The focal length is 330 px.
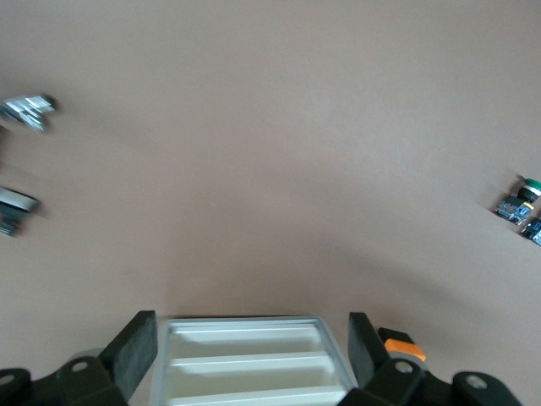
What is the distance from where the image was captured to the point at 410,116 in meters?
0.50

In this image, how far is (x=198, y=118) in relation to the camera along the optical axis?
17.75 inches

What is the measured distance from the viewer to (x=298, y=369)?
53.3 centimetres

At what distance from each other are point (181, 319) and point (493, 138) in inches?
23.89

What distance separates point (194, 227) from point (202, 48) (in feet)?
0.83

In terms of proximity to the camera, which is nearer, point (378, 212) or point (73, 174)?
point (73, 174)

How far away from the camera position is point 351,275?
59.5 cm

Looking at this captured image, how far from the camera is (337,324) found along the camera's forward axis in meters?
0.63

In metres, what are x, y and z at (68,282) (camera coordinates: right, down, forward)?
(-0.319, 0.117, 0.506)

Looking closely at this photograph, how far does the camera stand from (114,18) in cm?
39.2

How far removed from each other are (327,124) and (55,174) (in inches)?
15.31

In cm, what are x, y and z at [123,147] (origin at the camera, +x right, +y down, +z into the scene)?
(-20.5, -8.1, 44.8)

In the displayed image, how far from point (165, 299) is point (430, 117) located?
0.52 m

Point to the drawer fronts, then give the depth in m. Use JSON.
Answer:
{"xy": [244, 364], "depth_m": 0.505}

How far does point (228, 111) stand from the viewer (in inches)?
17.87

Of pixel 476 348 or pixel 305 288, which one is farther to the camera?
pixel 476 348

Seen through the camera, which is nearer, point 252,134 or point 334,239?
point 252,134

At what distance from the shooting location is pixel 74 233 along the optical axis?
1.573ft
